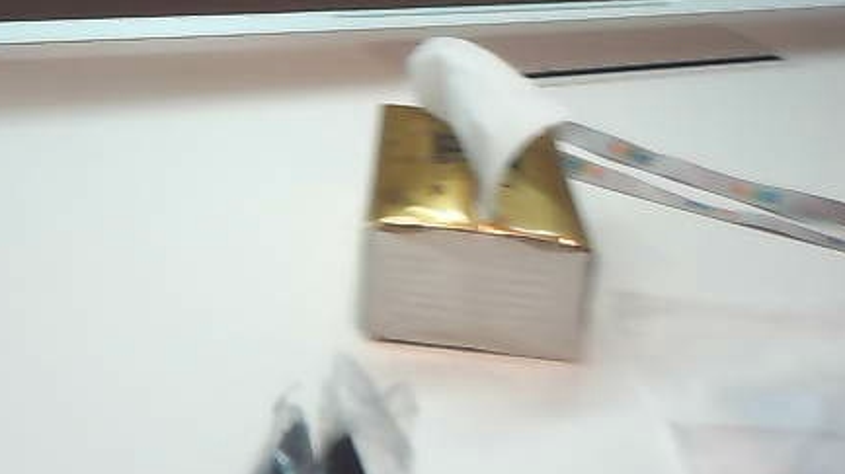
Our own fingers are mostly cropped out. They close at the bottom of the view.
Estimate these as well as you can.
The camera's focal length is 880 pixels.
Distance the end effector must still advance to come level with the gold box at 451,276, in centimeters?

22.8 centimeters

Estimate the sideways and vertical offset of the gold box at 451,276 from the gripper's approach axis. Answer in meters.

0.028 meters to the right, 0.164 meters down

